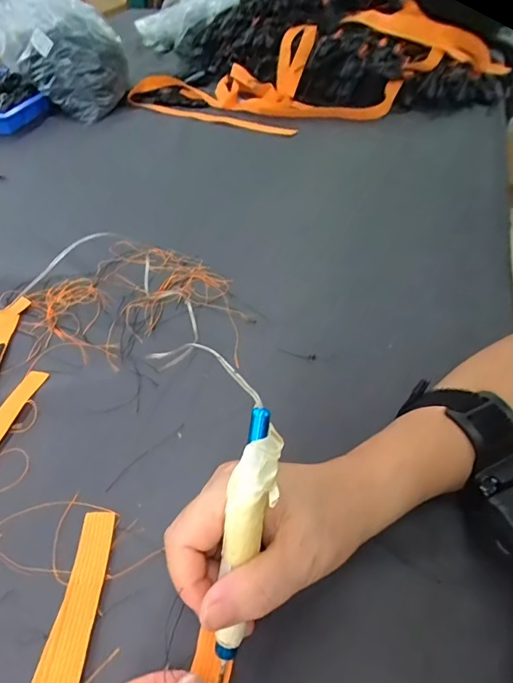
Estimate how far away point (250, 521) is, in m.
0.20
